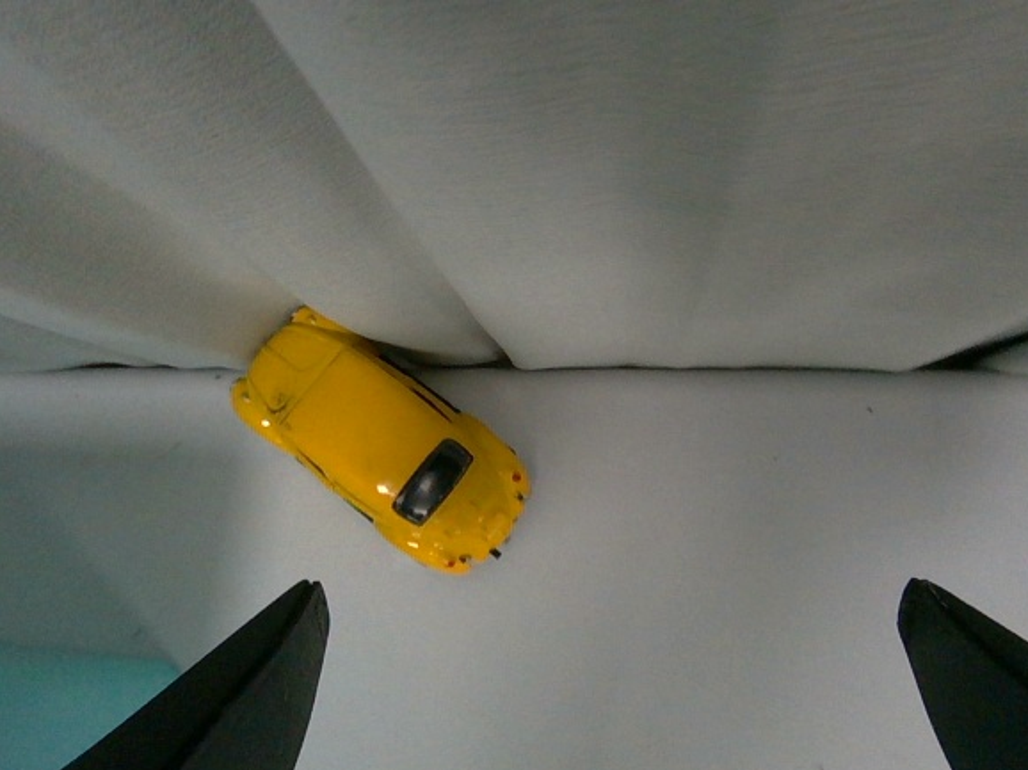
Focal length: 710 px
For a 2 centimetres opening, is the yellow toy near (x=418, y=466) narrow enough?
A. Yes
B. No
B. No
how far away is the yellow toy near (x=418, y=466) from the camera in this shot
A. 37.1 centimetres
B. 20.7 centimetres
B. 20.7 centimetres
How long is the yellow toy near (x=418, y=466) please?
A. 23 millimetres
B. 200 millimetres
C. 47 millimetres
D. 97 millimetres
D. 97 millimetres
